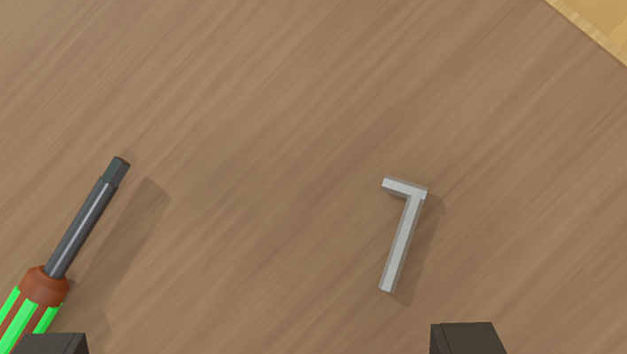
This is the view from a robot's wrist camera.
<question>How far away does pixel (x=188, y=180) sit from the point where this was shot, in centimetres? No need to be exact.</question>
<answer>Roughly 23 centimetres from the viewpoint.</answer>
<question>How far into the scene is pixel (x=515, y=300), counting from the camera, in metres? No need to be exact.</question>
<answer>It's about 0.20 metres away.</answer>
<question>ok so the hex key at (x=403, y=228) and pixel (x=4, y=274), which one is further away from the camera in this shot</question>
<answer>pixel (x=4, y=274)</answer>
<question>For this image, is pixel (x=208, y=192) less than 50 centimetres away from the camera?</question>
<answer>yes</answer>
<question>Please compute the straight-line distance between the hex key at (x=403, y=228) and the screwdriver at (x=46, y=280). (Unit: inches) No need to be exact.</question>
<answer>Roughly 5 inches in a straight line.</answer>
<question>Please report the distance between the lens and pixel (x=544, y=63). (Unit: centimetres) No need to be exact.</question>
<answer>Estimated at 21 centimetres.</answer>
